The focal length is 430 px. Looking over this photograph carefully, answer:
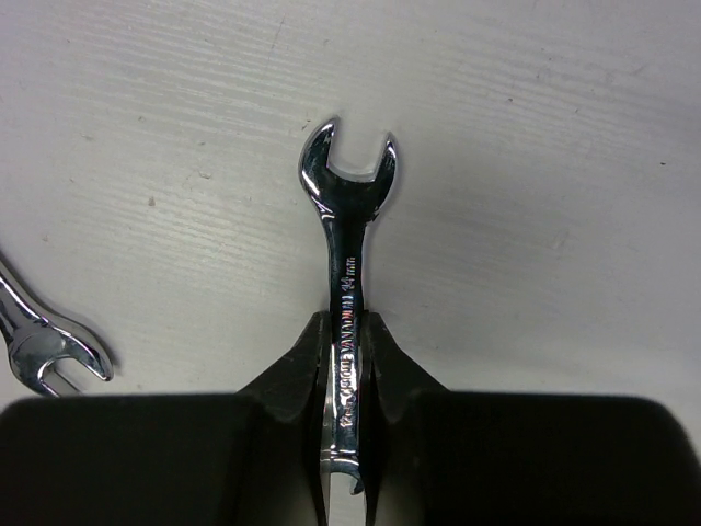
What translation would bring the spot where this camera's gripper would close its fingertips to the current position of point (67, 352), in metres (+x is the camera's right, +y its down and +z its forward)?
(-0.100, 0.012, 0.004)

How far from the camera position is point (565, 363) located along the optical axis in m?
0.155

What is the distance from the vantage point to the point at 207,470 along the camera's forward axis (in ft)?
0.126

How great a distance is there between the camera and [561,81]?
0.381ft

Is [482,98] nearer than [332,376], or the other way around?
[482,98]

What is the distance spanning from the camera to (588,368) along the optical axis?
0.510 feet

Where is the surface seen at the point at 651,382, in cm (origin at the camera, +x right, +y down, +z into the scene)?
(11.3, 4.5, 15.8)

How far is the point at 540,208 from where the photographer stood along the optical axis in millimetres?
131

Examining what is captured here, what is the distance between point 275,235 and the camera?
136 millimetres

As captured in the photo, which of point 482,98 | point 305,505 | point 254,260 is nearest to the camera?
point 305,505

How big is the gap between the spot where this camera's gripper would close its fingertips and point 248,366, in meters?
0.041

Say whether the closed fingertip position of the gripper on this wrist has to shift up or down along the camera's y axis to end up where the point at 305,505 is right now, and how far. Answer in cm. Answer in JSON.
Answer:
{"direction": "down", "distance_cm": 2.5}

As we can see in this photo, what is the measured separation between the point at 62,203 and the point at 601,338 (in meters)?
0.184

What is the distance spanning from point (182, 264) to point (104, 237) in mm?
26

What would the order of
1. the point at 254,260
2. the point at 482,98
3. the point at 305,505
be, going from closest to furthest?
the point at 305,505
the point at 482,98
the point at 254,260

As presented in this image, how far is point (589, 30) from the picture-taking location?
0.364 ft

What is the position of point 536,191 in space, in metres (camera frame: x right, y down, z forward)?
(0.057, -0.021, 0.129)

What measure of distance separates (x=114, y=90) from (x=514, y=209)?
0.395 ft

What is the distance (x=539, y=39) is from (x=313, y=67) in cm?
6.0

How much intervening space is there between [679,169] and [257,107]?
124 millimetres

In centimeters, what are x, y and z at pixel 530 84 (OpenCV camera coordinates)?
(5.0, -4.8, 11.7)

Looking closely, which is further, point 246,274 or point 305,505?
point 246,274

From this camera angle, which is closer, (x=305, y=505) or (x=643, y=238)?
(x=305, y=505)

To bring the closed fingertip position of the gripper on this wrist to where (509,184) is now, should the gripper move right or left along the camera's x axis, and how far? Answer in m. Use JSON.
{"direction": "right", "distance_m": 0.048}

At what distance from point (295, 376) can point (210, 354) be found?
77 millimetres

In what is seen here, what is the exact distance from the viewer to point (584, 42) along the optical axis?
0.112 meters

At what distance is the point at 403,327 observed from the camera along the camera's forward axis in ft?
0.490
